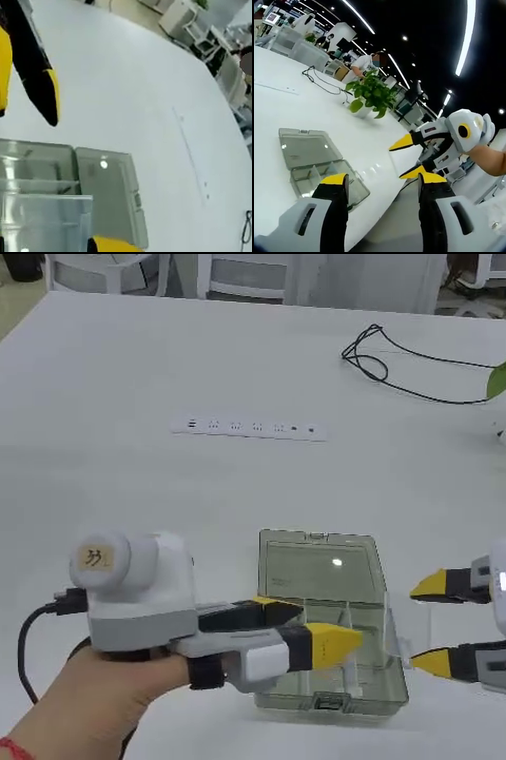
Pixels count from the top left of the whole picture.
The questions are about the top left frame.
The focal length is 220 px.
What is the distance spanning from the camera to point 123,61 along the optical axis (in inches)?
24.05

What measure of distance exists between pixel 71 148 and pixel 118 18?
708 millimetres

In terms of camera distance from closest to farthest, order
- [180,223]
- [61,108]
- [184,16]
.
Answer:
[61,108], [180,223], [184,16]

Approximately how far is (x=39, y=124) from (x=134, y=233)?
231 mm

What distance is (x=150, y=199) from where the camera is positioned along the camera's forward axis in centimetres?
40.3

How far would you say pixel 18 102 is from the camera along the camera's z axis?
0.329 m

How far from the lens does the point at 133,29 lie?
83.0cm

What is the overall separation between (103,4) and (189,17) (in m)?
1.546

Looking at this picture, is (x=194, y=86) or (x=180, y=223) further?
(x=194, y=86)

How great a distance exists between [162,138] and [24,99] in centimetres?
32.6

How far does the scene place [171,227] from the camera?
0.402 m

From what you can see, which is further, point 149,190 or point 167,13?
point 167,13

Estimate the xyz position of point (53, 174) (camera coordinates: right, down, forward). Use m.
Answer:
(-0.104, 0.071, 0.300)

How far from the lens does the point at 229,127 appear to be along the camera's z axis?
93.5 centimetres

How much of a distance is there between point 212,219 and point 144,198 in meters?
0.251

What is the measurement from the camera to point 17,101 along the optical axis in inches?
12.95

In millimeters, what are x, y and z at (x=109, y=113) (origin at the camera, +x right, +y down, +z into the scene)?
(-34, -25, 451)

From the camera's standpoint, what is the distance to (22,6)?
0.155 m

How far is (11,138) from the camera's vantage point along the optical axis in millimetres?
289

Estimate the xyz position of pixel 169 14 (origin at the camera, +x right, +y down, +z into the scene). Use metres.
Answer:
(0.954, -2.000, 3.642)

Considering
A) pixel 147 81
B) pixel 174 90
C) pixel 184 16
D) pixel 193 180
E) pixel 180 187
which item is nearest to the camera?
pixel 180 187

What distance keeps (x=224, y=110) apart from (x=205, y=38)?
2.711 meters

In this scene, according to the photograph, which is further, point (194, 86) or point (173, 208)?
point (194, 86)
